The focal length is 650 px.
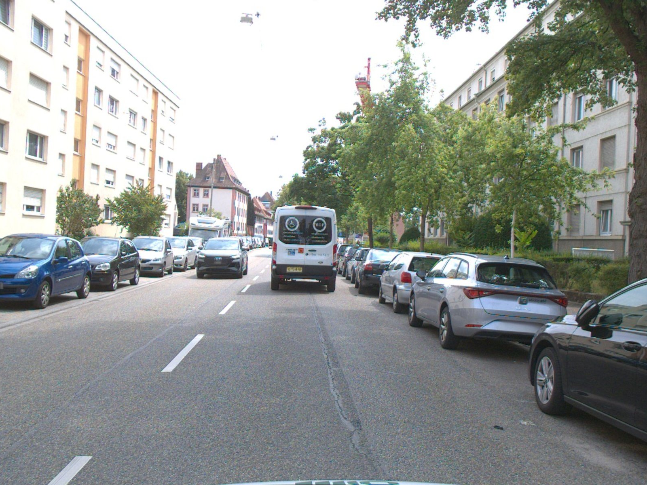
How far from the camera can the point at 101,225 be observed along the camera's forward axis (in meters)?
42.8

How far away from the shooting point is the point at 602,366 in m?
5.49

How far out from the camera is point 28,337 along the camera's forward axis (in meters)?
10.1

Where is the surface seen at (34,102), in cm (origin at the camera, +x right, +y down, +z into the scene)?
(-1494, -690, 3350)

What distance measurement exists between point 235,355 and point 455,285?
3.65 meters

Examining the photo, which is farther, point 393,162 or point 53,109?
point 393,162

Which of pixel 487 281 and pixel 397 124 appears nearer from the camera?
pixel 487 281

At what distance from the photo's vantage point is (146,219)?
48853 millimetres

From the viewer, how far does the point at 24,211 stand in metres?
32.7

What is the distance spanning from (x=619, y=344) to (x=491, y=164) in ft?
59.6

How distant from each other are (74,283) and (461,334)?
983cm

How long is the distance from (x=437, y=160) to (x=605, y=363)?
28911 mm

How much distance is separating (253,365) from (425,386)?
218cm

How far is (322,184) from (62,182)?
984 inches

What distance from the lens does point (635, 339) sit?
5100mm

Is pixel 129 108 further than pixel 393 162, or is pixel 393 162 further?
pixel 129 108

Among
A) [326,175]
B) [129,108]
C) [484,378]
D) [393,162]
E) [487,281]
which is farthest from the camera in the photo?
[326,175]

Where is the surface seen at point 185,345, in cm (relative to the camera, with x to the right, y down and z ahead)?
(-202, 144, 952)

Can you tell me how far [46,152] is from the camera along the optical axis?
115 feet

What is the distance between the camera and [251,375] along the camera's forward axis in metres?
7.42

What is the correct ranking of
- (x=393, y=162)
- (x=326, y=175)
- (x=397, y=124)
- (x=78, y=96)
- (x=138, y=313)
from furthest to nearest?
(x=326, y=175) → (x=78, y=96) → (x=393, y=162) → (x=397, y=124) → (x=138, y=313)

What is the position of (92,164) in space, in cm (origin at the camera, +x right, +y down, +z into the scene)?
(-1718, -553, 4821)

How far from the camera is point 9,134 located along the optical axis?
30.9 metres
